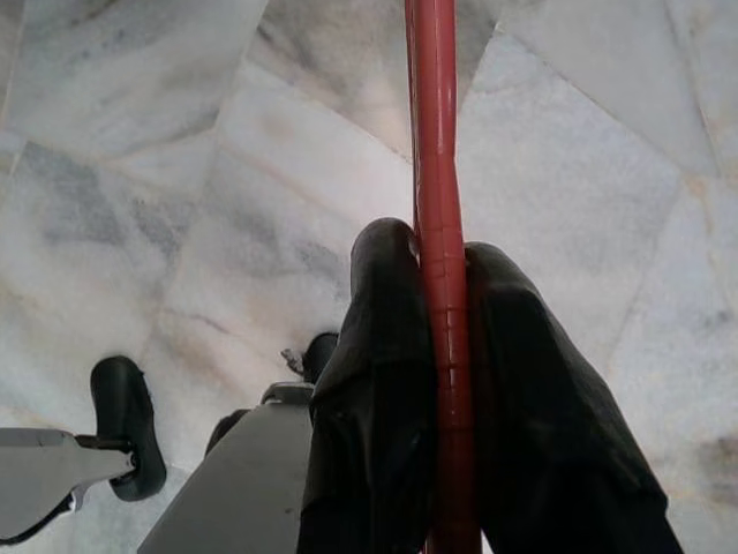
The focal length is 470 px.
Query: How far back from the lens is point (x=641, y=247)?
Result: 63.5 centimeters
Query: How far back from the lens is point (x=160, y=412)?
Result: 61.9 centimeters
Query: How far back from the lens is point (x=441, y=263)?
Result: 7.5 centimeters
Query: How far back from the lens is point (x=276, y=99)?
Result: 63.3 centimeters
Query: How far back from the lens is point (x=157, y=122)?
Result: 63.3 centimeters
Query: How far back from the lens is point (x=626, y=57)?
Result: 64.3 centimeters
